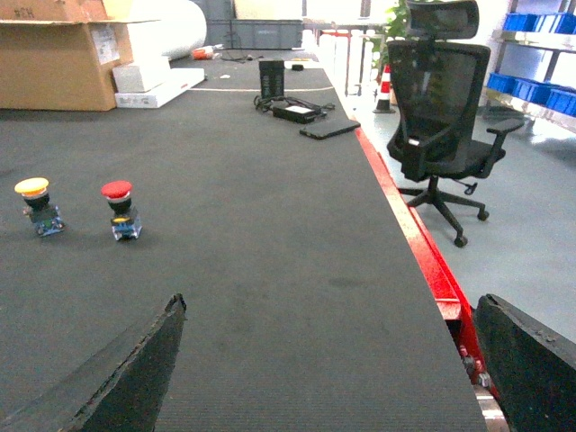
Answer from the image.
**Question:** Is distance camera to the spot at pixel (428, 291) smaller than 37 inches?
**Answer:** yes

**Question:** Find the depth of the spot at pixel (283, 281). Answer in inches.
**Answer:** 17.5 inches

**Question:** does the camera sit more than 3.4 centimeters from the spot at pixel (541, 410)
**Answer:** yes

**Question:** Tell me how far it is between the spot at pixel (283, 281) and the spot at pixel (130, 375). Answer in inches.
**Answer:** 14.7 inches

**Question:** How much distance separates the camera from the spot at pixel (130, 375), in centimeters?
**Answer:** 7.2 centimeters

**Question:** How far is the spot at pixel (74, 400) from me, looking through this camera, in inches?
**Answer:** 2.5 inches

